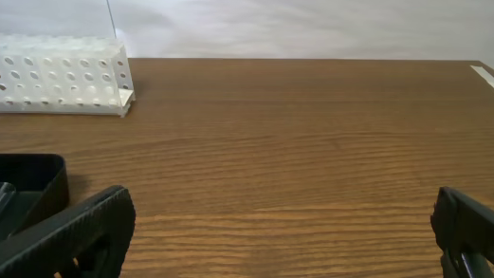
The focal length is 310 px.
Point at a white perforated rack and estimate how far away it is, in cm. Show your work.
Pixel: (48, 74)
Opposite edges: (56, 112), (57, 37)
Apparent span = sqrt((57 - 56)^2 + (112 - 37)^2) = 75 px
Actual span ≈ 10.3 cm
Depth = focal length * actual span / apparent span = 310 * 10.3 / 75 = 42.6 cm
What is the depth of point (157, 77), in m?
0.534
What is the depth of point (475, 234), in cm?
7.2
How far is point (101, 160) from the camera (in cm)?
35.3
